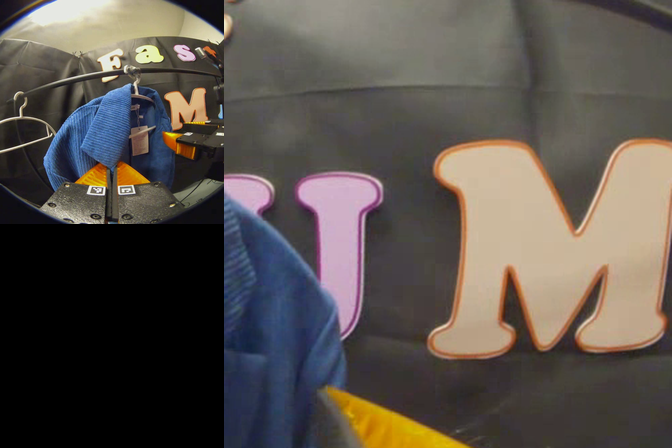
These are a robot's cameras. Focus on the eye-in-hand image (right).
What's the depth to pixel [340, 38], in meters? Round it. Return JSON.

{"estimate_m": 0.57}

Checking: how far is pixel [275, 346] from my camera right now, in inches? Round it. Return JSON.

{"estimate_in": 7}

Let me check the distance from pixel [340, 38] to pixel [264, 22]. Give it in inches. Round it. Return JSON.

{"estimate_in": 6}

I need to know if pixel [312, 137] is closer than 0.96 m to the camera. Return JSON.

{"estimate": true}

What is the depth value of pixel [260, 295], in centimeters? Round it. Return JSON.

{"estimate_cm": 18}

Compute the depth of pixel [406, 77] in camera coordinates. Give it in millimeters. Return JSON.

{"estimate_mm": 551}

